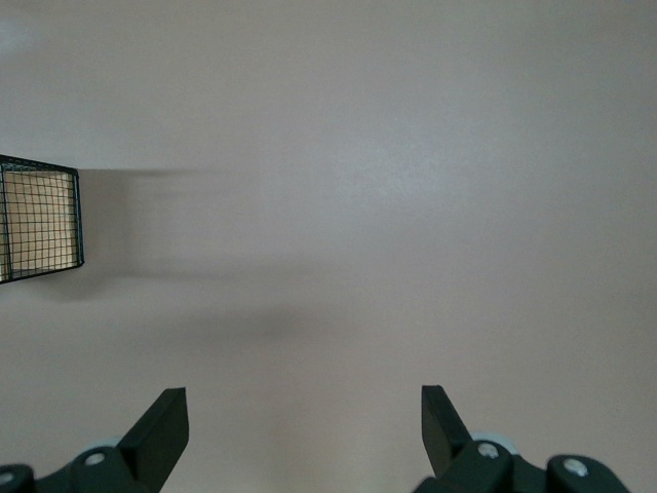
Measured from the camera, pixel (541, 206) is 63 cm away.
Measured from the camera, pixel (432, 433) is 13 cm away.
The z-distance from the camera to pixel (46, 217) is 57 cm.
